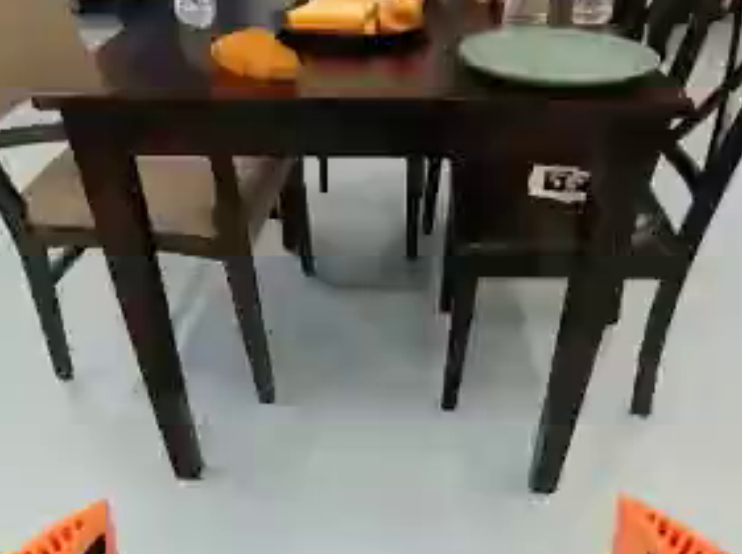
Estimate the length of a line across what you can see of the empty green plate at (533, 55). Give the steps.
Actual size ≈ 25.8 cm
Edges: (457, 51), (660, 64)
Apparent size = √((660 − 457)² + (64 − 51)²) = 203 px
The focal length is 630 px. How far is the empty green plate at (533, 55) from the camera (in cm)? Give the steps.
Distance from the camera = focal length × actual size / apparent size = 630 × 25.8 / 203 = 80.1 cm
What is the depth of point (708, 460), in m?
1.26
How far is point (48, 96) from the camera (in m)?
0.75
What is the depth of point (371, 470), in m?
1.25
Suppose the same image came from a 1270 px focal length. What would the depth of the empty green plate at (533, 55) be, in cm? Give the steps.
Distance from the camera = focal length × actual size / apparent size = 1270 × 25.8 / 203 = 161.4 cm
